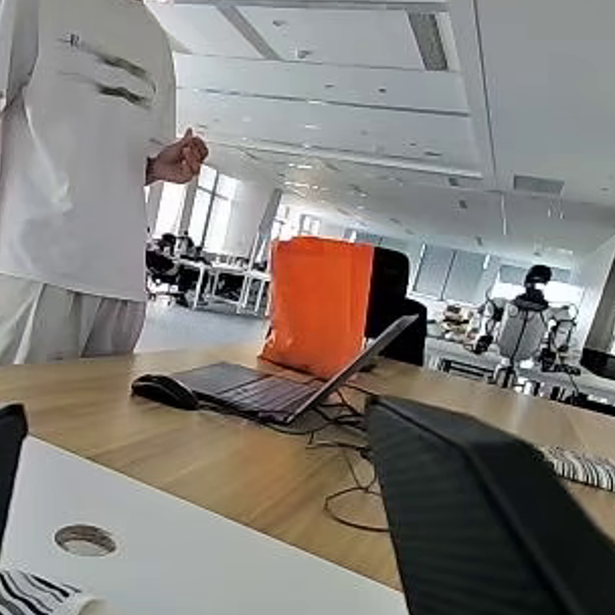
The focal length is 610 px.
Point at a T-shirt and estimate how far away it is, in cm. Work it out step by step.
Position in the image: (69, 51)
Endpoints: (0, 104), (173, 135)
Size in pixels = √((173 − 0)² + (135 − 104)²) = 176 px
Real size ≈ 31.4 cm
Distance = focal length × real size / size in pixels = 610 × 31.4 / 176 = 108.8 cm
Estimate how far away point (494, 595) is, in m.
0.07
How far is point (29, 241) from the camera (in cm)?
102.0
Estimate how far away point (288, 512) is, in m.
0.58
